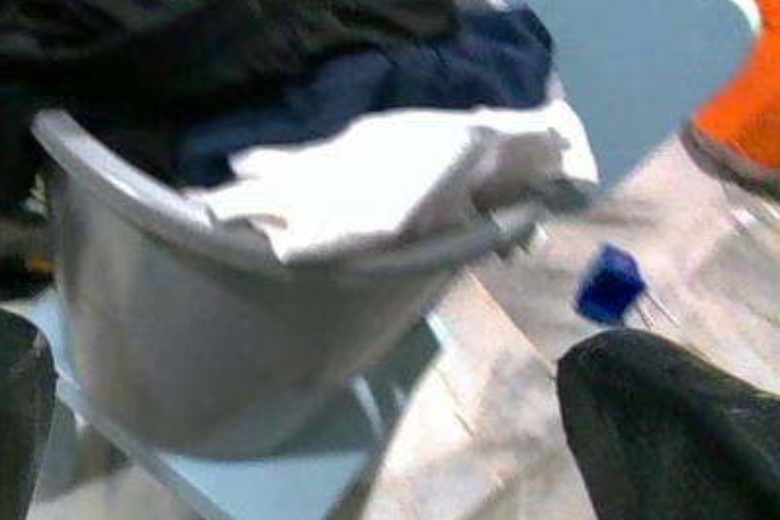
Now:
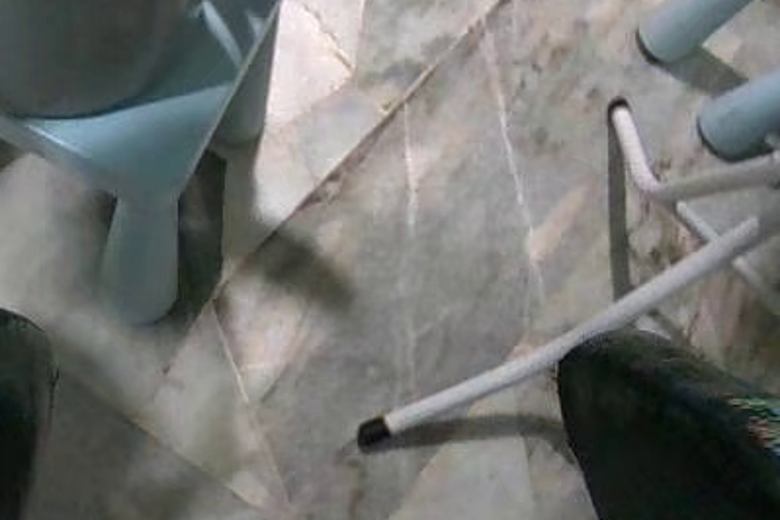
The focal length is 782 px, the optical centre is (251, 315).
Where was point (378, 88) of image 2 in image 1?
[495, 456]
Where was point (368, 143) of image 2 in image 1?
[480, 512]
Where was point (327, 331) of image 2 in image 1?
out of view
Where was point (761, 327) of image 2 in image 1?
out of view
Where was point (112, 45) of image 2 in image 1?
[268, 409]
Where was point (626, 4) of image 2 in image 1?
hidden
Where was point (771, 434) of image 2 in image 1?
on the gripper
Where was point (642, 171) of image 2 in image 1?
out of view
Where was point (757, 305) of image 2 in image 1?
out of view
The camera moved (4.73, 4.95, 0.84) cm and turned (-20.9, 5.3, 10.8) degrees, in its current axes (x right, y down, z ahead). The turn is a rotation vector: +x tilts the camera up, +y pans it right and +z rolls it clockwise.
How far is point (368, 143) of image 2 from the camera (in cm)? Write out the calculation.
Same point in image 1: (480, 512)
Lens distortion: small
With the camera's turn undone = (480, 512) rotated by (20.9, -5.3, -10.8) degrees = (405, 185)
Disparity in y = 185 - 143 = 42 px
Pixels from centre = 185 - 315 = -130 px
Depth = (focal length * move down - pixels from centre * move ahead) / disparity = (782 * 4.95 - (-130) * 0.84) / 42 = (3870.9 - (-109.2)) / 42 = 3980.1 / 42 = 94.8 cm
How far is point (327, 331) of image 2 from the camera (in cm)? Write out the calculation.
Same point in image 1: out of view, so can't triangulate
Depth by eye ~ 86.4 cm
